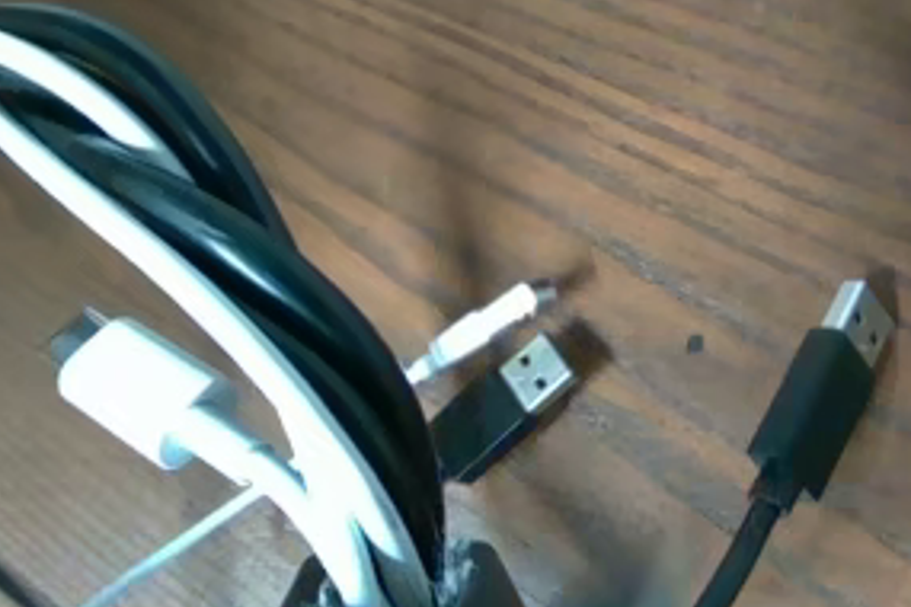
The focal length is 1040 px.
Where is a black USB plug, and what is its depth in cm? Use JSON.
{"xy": [826, 384], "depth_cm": 18.0}
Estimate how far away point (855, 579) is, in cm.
18.3
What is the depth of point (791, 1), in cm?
20.8
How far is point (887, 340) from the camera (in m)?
0.19
